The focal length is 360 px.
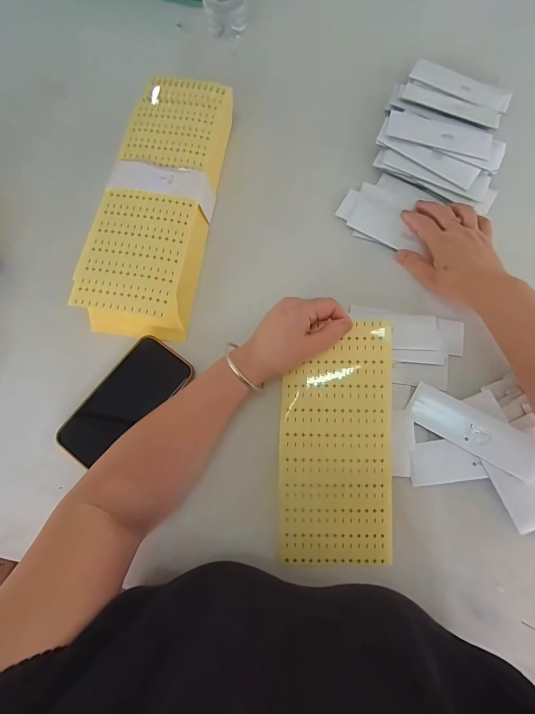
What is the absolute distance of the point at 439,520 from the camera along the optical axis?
1.227ft

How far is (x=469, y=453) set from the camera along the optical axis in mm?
376

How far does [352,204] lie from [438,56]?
38.2 centimetres

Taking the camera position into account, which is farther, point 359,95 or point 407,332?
point 359,95

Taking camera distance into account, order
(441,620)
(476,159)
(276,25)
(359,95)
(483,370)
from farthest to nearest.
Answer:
1. (359,95)
2. (276,25)
3. (476,159)
4. (483,370)
5. (441,620)

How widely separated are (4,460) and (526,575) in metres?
0.61

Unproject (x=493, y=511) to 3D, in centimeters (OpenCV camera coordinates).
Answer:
(23.0, 15.7, 36.5)

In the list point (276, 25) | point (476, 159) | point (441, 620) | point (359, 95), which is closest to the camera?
point (441, 620)

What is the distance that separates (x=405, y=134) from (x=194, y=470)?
49.4cm

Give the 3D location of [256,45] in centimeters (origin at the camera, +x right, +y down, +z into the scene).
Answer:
(-1.7, -49.1, 56.6)

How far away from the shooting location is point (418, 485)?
380 mm

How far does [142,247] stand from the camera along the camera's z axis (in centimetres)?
40.9

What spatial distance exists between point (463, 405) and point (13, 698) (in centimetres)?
41.3

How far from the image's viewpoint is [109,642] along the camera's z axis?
0.21m

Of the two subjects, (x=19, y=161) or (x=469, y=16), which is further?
(x=469, y=16)

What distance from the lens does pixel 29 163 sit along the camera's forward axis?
49.6cm

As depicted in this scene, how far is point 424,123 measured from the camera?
48.2cm

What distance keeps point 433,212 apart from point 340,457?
0.31 metres

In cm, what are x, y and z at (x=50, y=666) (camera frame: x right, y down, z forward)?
(-11.5, 16.4, 19.0)

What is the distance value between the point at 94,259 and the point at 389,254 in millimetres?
352

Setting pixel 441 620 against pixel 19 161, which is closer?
pixel 441 620

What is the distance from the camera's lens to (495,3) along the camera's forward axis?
58.2 cm

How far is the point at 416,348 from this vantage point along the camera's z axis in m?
0.41
